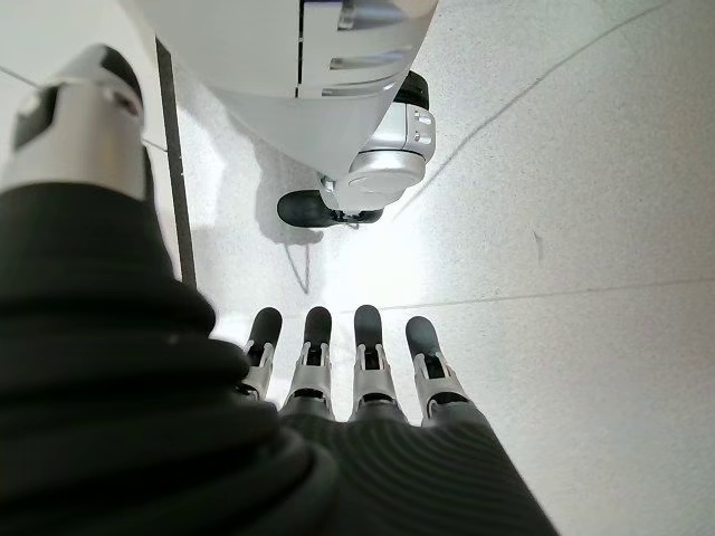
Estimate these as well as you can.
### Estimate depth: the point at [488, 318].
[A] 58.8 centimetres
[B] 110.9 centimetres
A

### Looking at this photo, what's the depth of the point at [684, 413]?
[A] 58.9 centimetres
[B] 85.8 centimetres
A

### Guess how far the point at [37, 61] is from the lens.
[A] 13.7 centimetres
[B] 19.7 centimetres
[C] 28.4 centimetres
C

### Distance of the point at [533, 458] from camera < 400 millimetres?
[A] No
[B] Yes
A

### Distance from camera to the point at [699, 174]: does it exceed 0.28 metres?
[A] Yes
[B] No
A

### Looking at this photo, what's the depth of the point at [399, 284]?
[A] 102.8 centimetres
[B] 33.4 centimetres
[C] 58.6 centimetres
C

